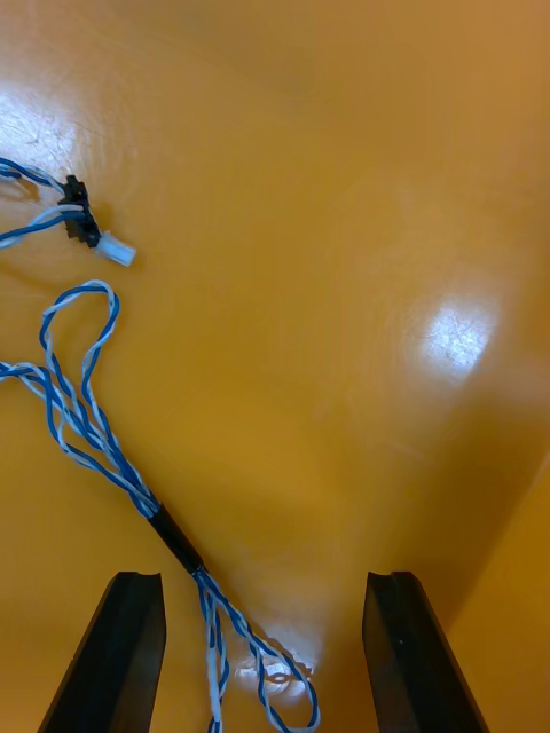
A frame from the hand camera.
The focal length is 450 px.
depth from camera for the surface at [432, 517]
Report lengths in centimeters. Just the number.

12.9

What is the depth value of the surface at [374, 454] in centimeters? Just the number.

12.5

What's the distance from my viewpoint to the surface at [331, 21] in centimeters? Just the number.

11.0

How far is the surface at [447, 20] from the surface at [432, 517] in centimeters? Just the number.

13.1

Tell me the distance from the viewpoint to the surface at [524, 522]. Report lengths in centimeters. Just the number.

12.8

Need depth of the surface at [233, 186] from the camera. Report lengths in centimeters. Just the number.

11.3

Need depth of the surface at [93, 302] from the camera. Report lengths in centimeters. Just the number.

11.4

